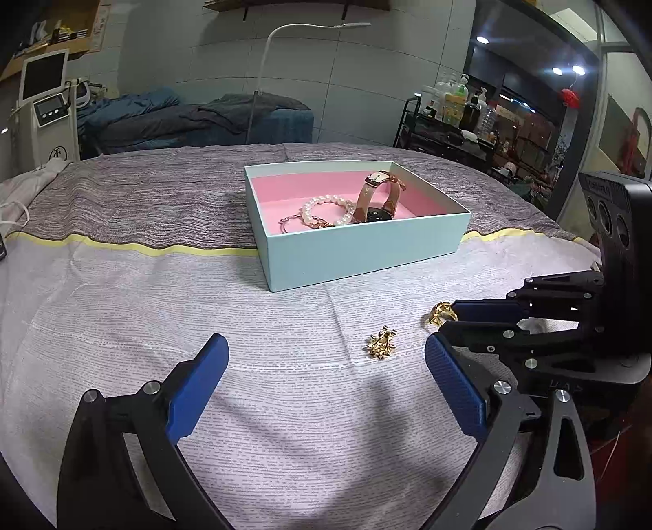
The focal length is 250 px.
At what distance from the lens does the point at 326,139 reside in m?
1.42

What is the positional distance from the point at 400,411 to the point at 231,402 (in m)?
0.09

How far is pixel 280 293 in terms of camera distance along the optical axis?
0.589 feet

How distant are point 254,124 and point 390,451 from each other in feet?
3.33

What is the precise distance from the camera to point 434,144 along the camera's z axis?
0.80m

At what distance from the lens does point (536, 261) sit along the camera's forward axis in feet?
0.78

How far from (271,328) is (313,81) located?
5.087 ft

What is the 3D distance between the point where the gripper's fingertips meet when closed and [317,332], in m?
0.03

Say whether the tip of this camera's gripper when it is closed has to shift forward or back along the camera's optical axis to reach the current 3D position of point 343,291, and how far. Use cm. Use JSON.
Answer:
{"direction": "forward", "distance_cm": 5.7}

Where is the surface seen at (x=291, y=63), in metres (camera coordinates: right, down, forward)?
(-0.209, -1.219, 1.167)

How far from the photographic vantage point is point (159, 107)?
117.9 cm

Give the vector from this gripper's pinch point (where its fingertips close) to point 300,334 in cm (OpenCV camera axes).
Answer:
(-1.5, 1.0, 2.0)

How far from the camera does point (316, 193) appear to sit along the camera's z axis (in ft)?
1.01

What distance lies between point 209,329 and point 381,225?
13.7cm

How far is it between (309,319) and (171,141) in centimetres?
111.5

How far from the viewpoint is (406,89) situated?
3.656 ft

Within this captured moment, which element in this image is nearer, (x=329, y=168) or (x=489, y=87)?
(x=329, y=168)

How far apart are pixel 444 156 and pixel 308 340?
3.039ft

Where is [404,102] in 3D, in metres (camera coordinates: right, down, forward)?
(0.451, -0.912, 1.167)

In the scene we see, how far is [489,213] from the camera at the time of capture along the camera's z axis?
33.5 cm

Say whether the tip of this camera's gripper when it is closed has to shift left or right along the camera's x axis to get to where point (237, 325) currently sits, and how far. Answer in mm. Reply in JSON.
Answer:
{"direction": "left", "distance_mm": 55}

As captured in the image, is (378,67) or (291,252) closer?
(291,252)

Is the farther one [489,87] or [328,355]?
[489,87]

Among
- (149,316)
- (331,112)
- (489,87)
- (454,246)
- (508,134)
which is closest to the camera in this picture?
(149,316)

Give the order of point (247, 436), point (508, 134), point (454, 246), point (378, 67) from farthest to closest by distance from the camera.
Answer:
point (508, 134), point (378, 67), point (454, 246), point (247, 436)

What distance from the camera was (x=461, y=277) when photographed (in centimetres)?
21.0

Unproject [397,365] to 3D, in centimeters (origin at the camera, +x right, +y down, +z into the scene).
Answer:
(4.4, 6.2, 14.0)
